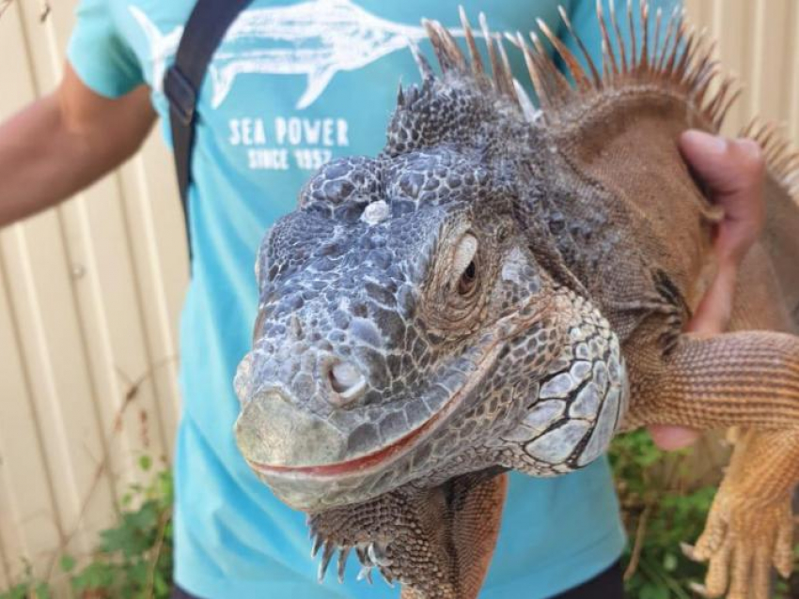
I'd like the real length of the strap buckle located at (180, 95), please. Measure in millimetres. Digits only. 48
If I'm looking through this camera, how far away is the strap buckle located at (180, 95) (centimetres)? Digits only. 101.2
